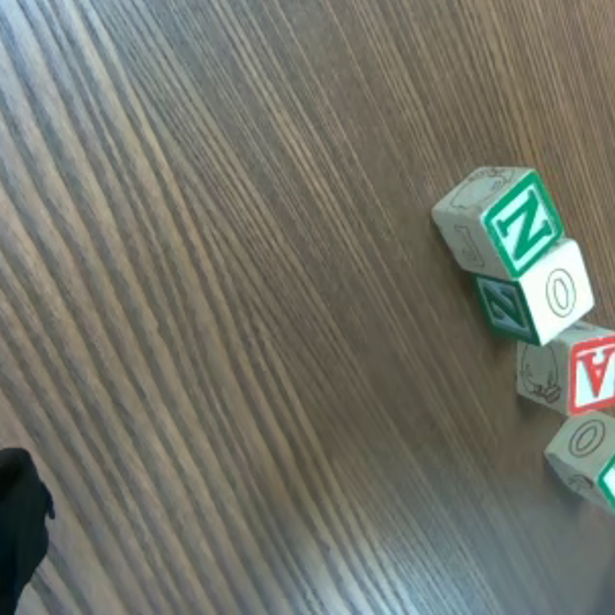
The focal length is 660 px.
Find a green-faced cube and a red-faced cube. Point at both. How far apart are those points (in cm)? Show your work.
Green-faced cube: pixel (534, 306), depth ≈ 23.8 cm
Red-faced cube: pixel (571, 369), depth ≈ 25.2 cm
Difference across the image ≈ 3.1 cm
Depth difference = 25.2 - 23.8 = 1.4 cm
Straight-line distance = √(difference across the image² + depth difference²) = √(3.1² + 1.4²) = 3.4 cm
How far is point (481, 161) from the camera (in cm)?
25.7
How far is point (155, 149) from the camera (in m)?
0.20
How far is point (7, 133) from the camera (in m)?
0.18
